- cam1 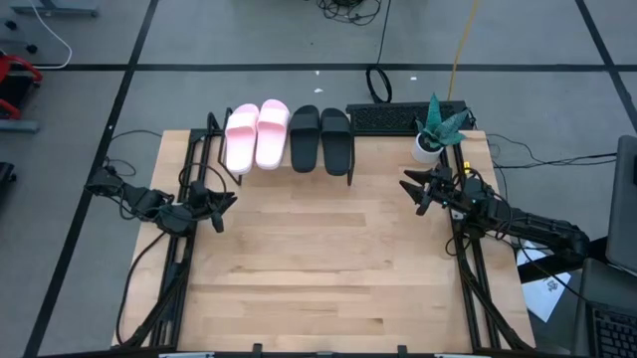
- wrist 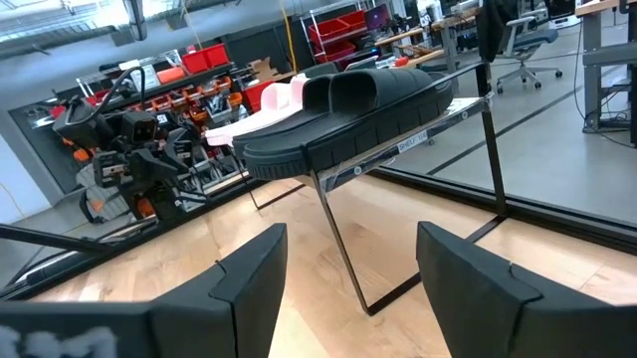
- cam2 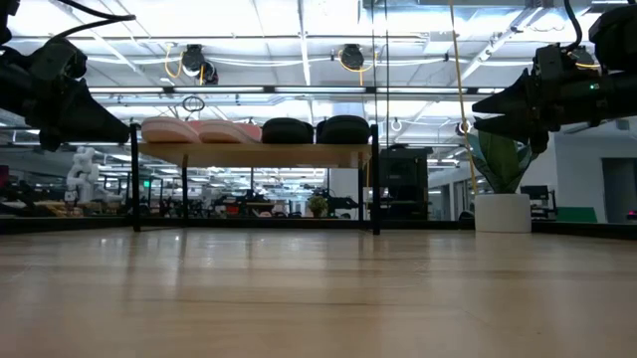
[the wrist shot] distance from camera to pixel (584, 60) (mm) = 2110
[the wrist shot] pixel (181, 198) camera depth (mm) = 727
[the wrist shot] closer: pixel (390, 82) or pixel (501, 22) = pixel (390, 82)
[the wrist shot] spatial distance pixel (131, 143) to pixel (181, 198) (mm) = 191
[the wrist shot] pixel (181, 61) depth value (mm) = 2099
